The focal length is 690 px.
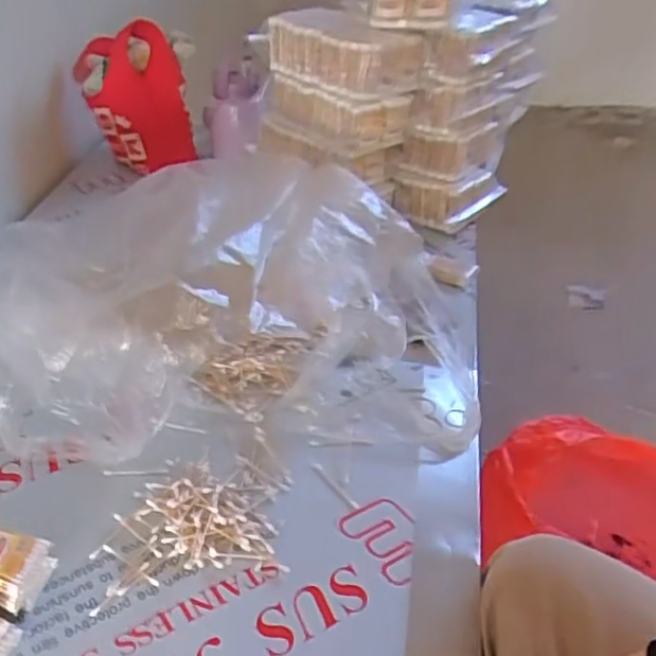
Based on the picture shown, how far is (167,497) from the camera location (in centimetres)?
67.3

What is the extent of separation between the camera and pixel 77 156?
1289mm

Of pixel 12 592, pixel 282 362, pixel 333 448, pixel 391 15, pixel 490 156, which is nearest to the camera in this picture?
pixel 12 592

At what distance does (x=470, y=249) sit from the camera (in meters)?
1.128

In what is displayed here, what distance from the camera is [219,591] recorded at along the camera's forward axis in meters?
0.611

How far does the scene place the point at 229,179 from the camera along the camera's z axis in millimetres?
855

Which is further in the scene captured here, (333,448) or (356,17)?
(356,17)

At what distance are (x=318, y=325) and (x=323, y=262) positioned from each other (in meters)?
0.087

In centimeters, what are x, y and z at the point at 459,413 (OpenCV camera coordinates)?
(14.5, 10.1, 82.0)

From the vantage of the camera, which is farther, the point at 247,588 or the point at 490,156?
the point at 490,156

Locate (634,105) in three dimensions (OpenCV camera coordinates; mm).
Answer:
(855, -625, 2246)

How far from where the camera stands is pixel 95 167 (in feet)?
4.241

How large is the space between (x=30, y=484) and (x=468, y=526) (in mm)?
461

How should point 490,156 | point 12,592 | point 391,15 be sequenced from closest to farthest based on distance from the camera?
point 12,592 → point 391,15 → point 490,156

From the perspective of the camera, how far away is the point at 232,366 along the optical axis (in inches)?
33.69

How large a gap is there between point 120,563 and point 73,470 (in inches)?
5.54

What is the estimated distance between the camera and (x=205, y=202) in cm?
78.9

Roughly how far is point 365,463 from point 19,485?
37.5 centimetres

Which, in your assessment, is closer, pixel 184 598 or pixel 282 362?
pixel 184 598

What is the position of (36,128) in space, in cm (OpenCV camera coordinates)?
(-53.4, -36.4, 123.8)

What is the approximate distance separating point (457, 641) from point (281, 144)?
790 millimetres

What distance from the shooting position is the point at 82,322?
2.167ft

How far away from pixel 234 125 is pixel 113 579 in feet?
3.143
